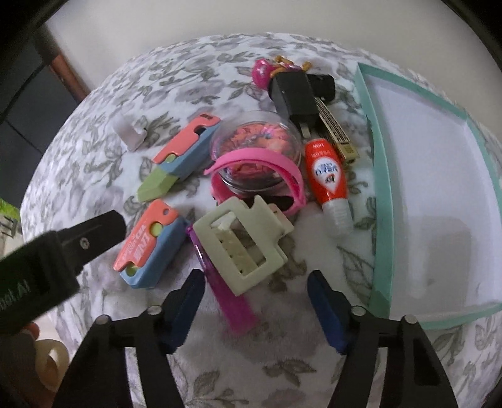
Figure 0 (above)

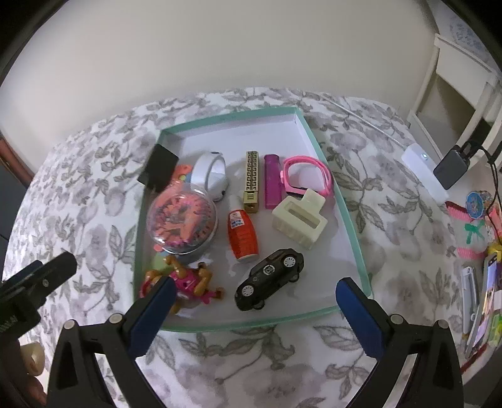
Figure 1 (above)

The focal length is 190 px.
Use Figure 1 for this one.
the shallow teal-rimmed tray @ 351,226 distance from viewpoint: 0.178 m
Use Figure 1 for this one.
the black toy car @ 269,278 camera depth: 0.158 m
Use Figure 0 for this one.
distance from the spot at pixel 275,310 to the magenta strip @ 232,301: 0.029 m
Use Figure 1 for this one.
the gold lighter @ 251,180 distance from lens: 0.217 m
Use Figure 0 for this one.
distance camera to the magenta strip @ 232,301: 0.116 m
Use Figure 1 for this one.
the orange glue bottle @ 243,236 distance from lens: 0.187 m
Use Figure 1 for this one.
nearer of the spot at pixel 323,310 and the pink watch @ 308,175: the spot at pixel 323,310
